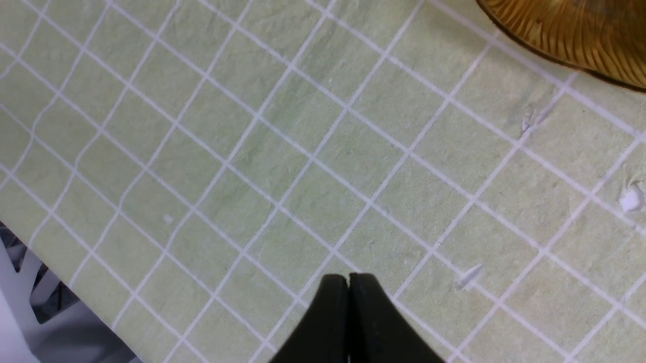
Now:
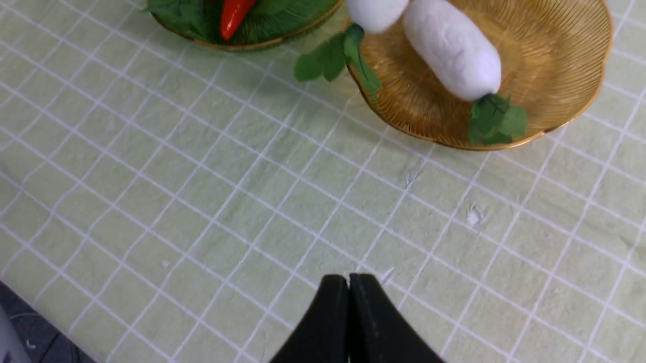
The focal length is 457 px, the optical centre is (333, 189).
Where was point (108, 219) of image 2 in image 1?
[97, 149]
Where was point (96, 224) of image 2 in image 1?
[83, 155]
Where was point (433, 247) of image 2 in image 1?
[551, 241]
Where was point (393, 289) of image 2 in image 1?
[477, 294]
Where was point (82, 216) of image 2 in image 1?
[66, 141]
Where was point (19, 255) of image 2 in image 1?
[5, 186]
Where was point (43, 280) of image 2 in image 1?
[34, 220]
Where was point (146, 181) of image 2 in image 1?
[137, 98]
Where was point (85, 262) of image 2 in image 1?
[77, 204]
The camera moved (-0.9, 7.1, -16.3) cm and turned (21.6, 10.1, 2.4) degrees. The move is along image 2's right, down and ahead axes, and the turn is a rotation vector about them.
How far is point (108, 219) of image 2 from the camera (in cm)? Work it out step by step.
Same point in image 1: (97, 149)
Lens distortion: small
With the camera's turn undone = (97, 149) rotated by (-21.6, -10.1, -2.4) degrees = (-30, 346)
Parallax in x = -30 - 108 = -138 px
Pixels from centre = -30 - 333 = -363 px
Depth = (focal length · move right - pixels from centre · move ahead) / parallax = (457 · (-0.9) - (-363) · (-16.3)) / (-138) = (-411.3 - 5916.9) / (-138) = -6328.2 / (-138) = 45.9 cm
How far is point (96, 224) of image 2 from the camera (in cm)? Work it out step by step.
Same point in image 1: (83, 155)
Lens distortion: small
With the camera's turn undone = (83, 155) rotated by (-21.6, -10.1, -2.4) degrees = (-50, 354)
Parallax in x = -50 - 96 = -146 px
Pixels from centre = -50 - 333 = -383 px
Depth = (focal length · move right - pixels from centre · move ahead) / parallax = (457 · (-0.9) - (-383) · (-16.3)) / (-146) = (-411.3 - 6242.9) / (-146) = -6654.2 / (-146) = 45.6 cm
